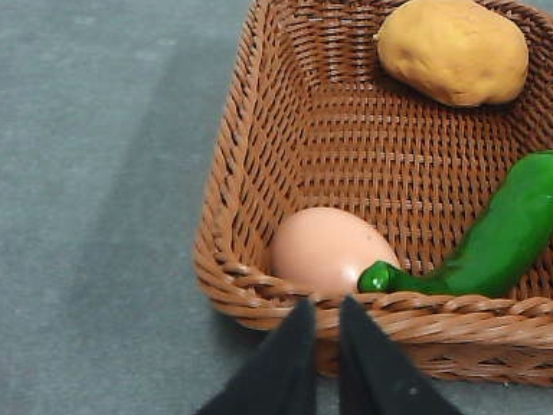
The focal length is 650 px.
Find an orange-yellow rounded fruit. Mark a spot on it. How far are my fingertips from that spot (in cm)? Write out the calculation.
Where the fingertips would meet: pixel (332, 318), depth ≈ 12.3 cm
Orange-yellow rounded fruit: pixel (452, 49), depth ≈ 37.7 cm
Ahead = object depth - fingertip depth = 37.7 - 12.3 = 25.4 cm
Right of the fingertips ≈ 7.1 cm
Down from the fingertips ≈ -9.4 cm
Total distance = sqrt(ahead^2 + right^2 + down^2) = sqrt(25.4^2 + 7.1^2 + (-9.4)^2) = 28.0 cm
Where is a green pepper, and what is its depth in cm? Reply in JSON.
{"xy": [504, 229], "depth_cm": 27.3}
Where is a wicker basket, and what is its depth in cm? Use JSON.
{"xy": [287, 101], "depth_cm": 37.2}
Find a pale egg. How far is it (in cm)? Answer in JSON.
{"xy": [331, 252], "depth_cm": 24.1}
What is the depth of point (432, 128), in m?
0.396
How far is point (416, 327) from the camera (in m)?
0.197
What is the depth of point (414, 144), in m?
0.379
